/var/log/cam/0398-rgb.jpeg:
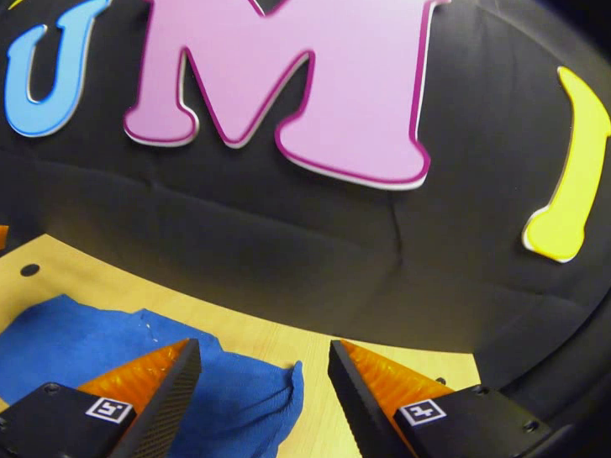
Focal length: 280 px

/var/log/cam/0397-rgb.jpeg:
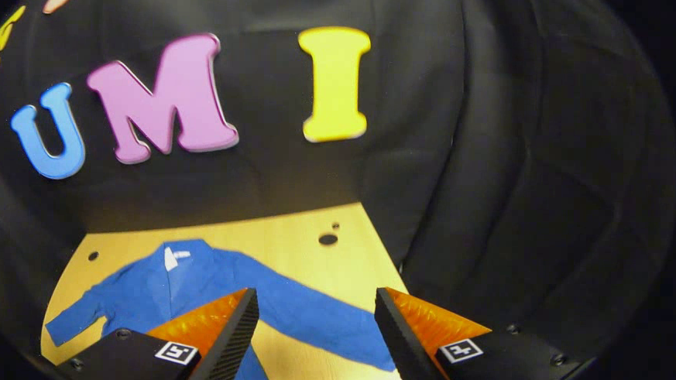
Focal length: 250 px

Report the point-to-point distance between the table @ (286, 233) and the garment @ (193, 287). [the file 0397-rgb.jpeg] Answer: About 315 millimetres
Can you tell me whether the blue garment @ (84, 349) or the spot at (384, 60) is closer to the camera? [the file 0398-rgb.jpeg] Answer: The spot at (384, 60)
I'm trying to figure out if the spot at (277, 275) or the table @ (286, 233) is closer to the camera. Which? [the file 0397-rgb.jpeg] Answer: The spot at (277, 275)
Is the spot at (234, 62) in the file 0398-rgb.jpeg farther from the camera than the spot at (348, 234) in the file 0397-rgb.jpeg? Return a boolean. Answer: False
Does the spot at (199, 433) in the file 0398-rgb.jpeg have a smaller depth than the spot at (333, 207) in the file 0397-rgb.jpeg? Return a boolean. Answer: True
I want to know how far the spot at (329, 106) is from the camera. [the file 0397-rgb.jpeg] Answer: About 540 millimetres
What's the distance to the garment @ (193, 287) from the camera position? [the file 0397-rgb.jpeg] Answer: About 486 millimetres
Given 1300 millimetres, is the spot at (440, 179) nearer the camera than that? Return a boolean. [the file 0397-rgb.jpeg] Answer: True
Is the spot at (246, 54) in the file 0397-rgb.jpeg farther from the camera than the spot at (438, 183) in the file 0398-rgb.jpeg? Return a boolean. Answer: True
